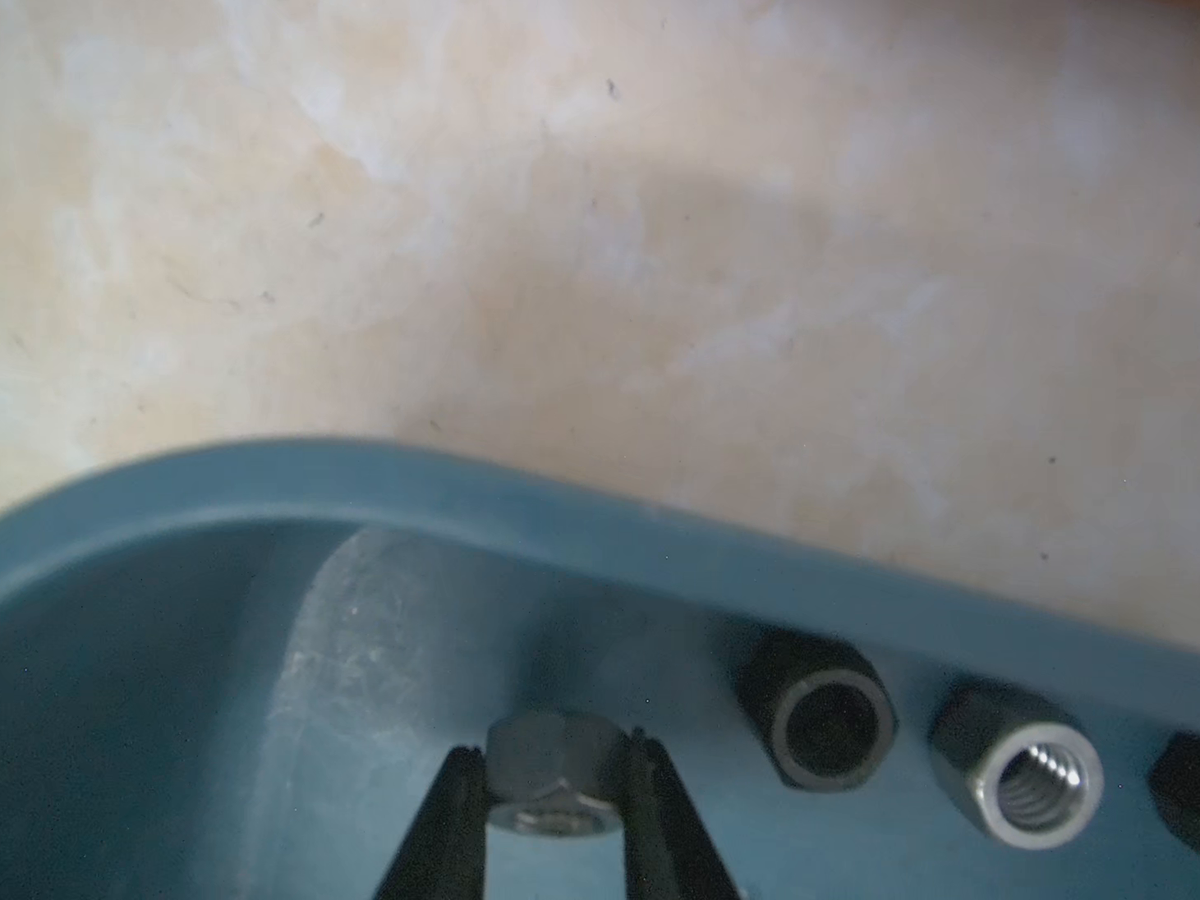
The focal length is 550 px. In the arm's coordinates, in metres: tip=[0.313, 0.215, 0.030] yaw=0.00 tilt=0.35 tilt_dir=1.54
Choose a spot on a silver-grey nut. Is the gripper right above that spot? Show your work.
Silver-grey nut: pixel (545, 746)
Going straight down, the gripper lands at: (559, 755)
Gap right in the picture: about -0.003 m
Gap up in the picture: about 0.005 m
Picture right, in the arm's axes = (cos(yaw), sin(yaw)) = (cos(0.00), sin(0.00)) = (1.000, 0.000)
Picture up, in the arm's axes = (-sin(yaw), cos(yaw)) = (0.000, 1.000)
Move = gap right * picture right + gap up * picture up = -0.003 * (1.000, 0.000) + 0.005 * (0.000, 1.000) = (-0.003, 0.005) m
New position = tip + move = (0.313, 0.215) + (-0.003, 0.005) = (0.310, 0.220) m
Length of the move = sqrt((-0.003)^2 + 0.005^2) = 0.006 m
Lined up (within 0.02 m)? 0.006 < 0.02, so yes
